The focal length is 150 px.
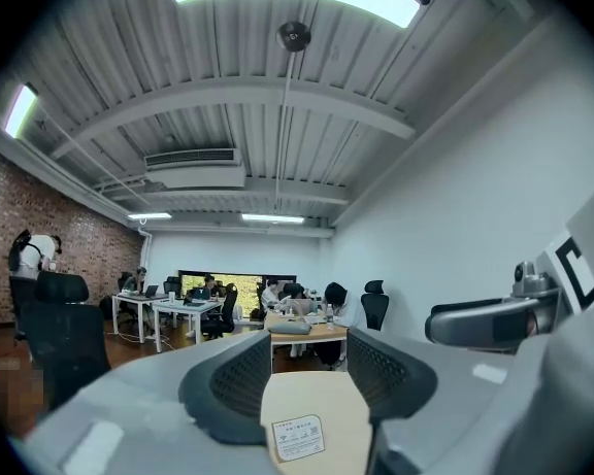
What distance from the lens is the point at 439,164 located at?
1079mm

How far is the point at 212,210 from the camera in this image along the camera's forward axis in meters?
3.916

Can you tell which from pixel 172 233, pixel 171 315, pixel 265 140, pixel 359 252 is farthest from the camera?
pixel 172 233

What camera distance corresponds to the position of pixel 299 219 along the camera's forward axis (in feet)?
9.622

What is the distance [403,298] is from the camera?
4.724ft

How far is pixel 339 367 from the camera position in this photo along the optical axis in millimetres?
1366

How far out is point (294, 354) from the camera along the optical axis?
1.827 m

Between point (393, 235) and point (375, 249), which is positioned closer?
point (393, 235)

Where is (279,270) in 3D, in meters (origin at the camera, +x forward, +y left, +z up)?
(4.162, 0.467, -0.895)

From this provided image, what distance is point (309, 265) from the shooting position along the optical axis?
14.008ft

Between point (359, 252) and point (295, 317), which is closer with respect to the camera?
point (295, 317)

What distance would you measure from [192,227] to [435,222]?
4.489 meters

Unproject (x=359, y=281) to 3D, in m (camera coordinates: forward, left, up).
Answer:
(2.440, -1.052, -0.742)

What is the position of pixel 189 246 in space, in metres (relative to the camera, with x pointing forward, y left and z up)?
(3.948, 3.027, -0.207)

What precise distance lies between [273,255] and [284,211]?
1.199 metres

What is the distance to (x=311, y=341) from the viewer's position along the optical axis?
1059 millimetres

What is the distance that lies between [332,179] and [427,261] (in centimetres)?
201.6

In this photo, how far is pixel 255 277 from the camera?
162.27 inches

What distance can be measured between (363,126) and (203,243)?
14.457ft

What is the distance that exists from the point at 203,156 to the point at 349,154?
193.8 cm

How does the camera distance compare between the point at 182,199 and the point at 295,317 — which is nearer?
the point at 295,317

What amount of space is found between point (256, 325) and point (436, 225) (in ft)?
13.330

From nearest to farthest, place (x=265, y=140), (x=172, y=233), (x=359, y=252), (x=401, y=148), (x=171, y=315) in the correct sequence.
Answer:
(x=401, y=148) → (x=265, y=140) → (x=359, y=252) → (x=171, y=315) → (x=172, y=233)
